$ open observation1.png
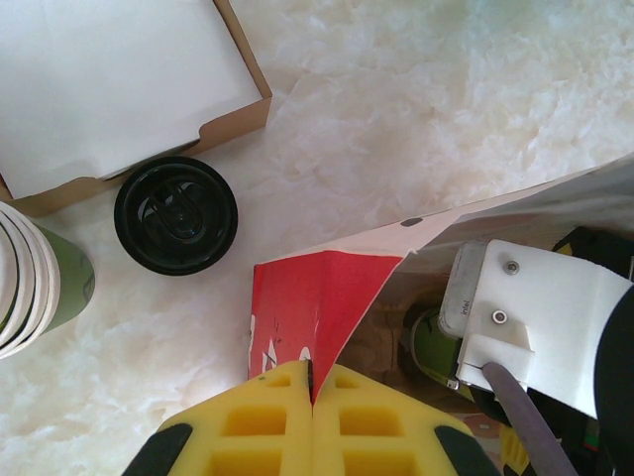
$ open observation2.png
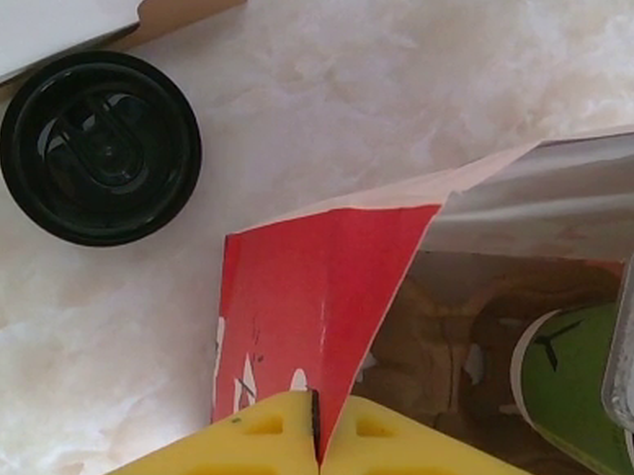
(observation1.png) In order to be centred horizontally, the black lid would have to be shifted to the right.
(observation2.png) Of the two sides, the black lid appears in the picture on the left.
